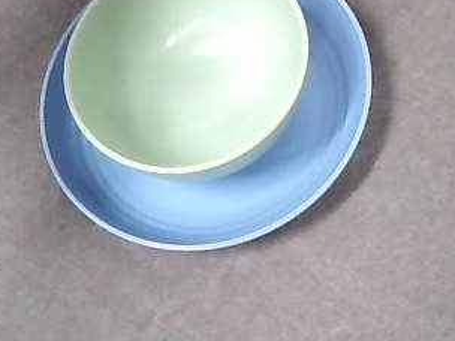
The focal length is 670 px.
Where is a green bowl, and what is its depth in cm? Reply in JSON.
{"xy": [184, 72], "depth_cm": 43.9}
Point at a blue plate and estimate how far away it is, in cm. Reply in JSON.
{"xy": [178, 214], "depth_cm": 41.9}
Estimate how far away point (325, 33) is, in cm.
42.8
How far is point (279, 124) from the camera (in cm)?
36.6
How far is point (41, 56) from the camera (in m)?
0.475
